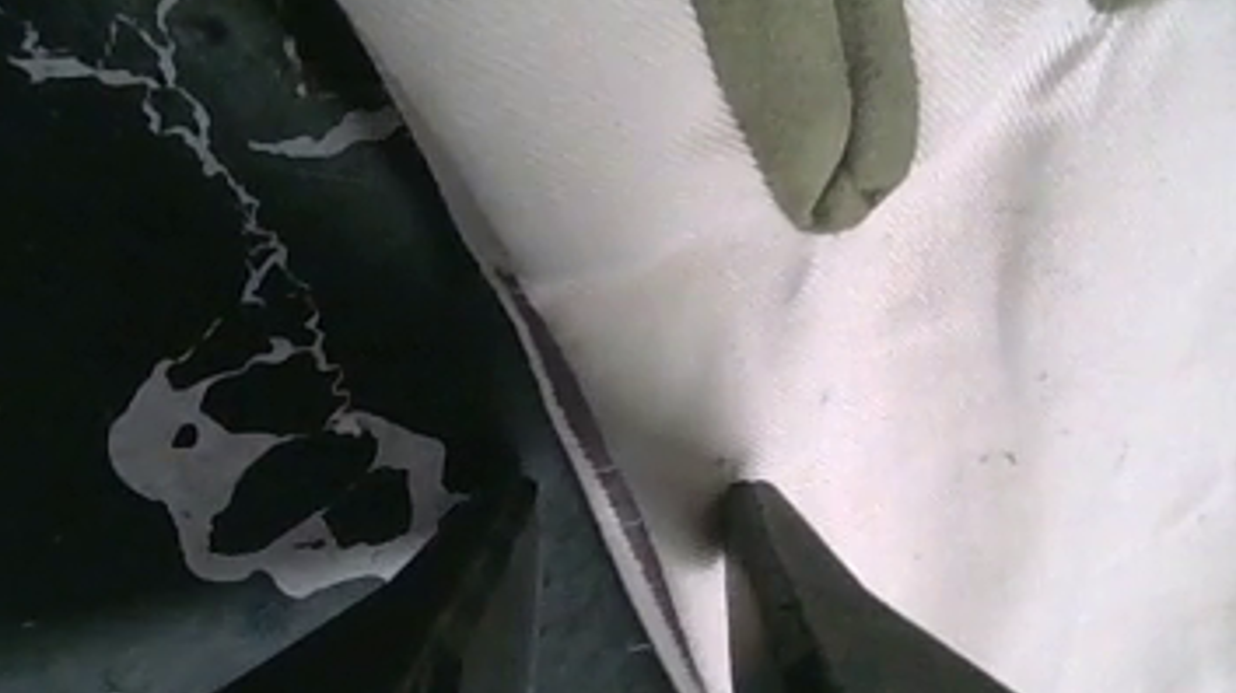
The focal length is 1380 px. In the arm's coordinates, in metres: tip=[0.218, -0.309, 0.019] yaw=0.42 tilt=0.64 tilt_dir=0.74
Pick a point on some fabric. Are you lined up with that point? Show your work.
Fabric: at (1118, 393)
Where the gripper would land if lowered straight down: (628, 506)
Error right in the picture ~ 0.070 m
Error up in the picture ~ -0.012 m, after correcting for the viewing angle (in raw pixels, the point is above the landing spot)
Picture right, in the arm's axes = (cos(yaw), sin(yaw)) = (cos(0.42), sin(0.42)) = (0.913, 0.408)
Picture up, in the arm's axes = (-sin(yaw), cos(yaw)) = (-0.408, 0.913)
Move = error right * picture right + error up * picture up = 0.070 * (0.913, 0.408) + (-0.012) * (-0.408, 0.913) = (0.069, 0.018) m
New position = tip + move = (0.218, -0.309) + (0.069, 0.018) = (0.287, -0.291) m
Length of the move = sqrt(0.069**2 + 0.018**2) = 0.071 m
Lined up (within 0.02 m)? 0.071 >= 0.02, so no
